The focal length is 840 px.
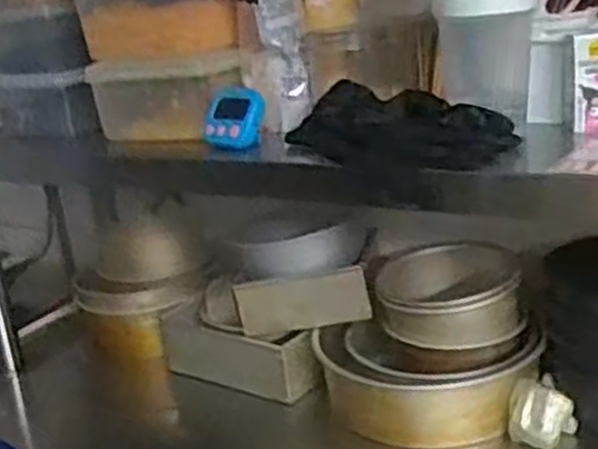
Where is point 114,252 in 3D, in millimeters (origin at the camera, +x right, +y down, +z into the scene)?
(-281, 42, 1275)

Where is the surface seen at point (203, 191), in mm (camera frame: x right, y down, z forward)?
(-132, -46, 1159)

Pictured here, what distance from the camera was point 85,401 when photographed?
1.336 meters

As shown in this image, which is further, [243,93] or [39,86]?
[39,86]

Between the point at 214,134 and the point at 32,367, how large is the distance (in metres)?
0.593

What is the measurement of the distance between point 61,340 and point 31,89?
43.3cm

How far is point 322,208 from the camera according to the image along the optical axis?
1037mm

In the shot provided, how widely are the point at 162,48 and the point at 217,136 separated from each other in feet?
0.385

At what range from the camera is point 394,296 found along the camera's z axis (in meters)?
0.938

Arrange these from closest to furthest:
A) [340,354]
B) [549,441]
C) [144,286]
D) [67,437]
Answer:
[549,441] < [340,354] < [144,286] < [67,437]

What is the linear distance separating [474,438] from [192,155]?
41.5 cm

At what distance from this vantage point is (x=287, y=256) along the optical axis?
97.5 centimetres

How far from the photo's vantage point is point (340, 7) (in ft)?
3.152

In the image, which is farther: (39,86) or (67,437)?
(67,437)

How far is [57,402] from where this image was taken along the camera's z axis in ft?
4.274

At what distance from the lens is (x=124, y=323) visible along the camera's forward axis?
1.120 metres

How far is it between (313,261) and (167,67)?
27.5 cm

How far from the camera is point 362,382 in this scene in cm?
85.8

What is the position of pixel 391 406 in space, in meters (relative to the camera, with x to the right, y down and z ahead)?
(0.096, 0.188, 0.864)

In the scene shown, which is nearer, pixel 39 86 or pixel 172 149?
pixel 172 149

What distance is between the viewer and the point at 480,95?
767mm

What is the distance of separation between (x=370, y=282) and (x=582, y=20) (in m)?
0.358

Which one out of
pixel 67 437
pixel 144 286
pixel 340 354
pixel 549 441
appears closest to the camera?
pixel 549 441
